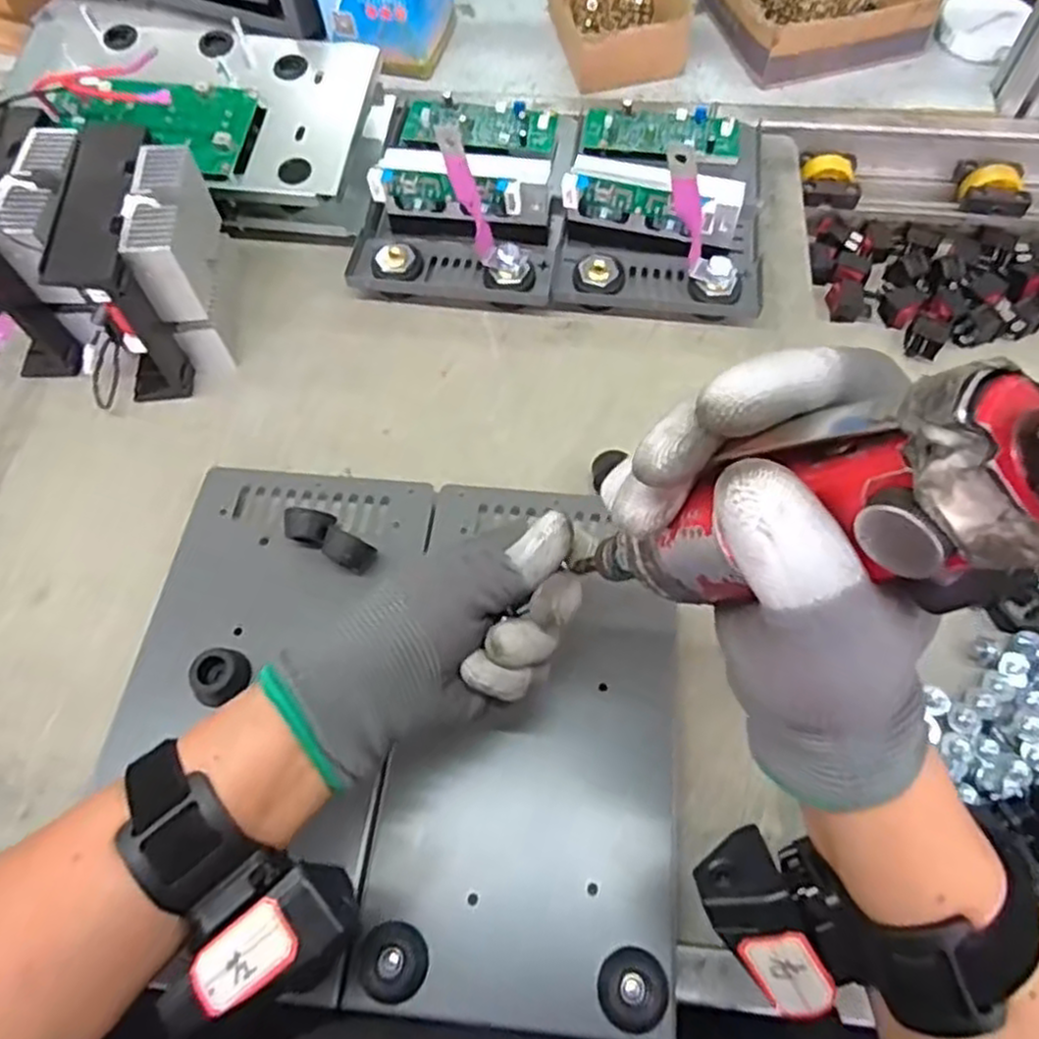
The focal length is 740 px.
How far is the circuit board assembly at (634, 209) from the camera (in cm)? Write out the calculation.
Edges: (654, 109), (654, 318)
True size: about 15.8 cm
Apparent size = 318 - 109 = 209 px
Distance = focal length * true size / apparent size = 740 * 15.8 / 209 = 55.9 cm
